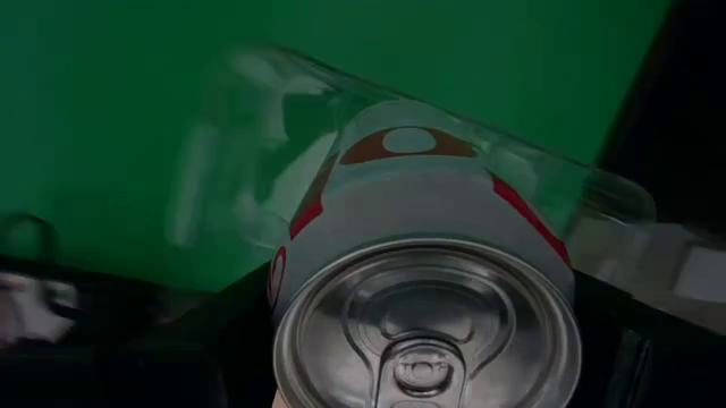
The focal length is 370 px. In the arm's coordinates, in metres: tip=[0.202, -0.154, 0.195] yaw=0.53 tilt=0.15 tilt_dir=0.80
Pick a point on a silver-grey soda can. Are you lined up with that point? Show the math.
Silver-grey soda can: at (420, 289)
Going straight down, the gripper lands at: (399, 271)
Error right in the image ≈ -0.003 m
Error up in the image ≈ 0.012 m, ignoring height (the point only appears below the landing spot because of the viewpoint)
Image right, in the arm's axes = (cos(yaw), sin(yaw)) = (cos(0.53), sin(0.53)) = (0.863, 0.506)
Image up, in the arm's axes = (-sin(yaw), cos(yaw)) = (-0.506, 0.863)
Move = error right × image right + error up × image up = -0.003 × (0.863, 0.506) + 0.012 × (-0.506, 0.863) = (-0.009, 0.009) m
Target = tip + move = (0.202, -0.154) + (-0.009, 0.009) = (0.193, -0.145) m
Length of the move = √((-0.009)² + 0.009²) = 0.013 m
Lined up (within 0.02 m)? 0.013 < 0.02, so yes
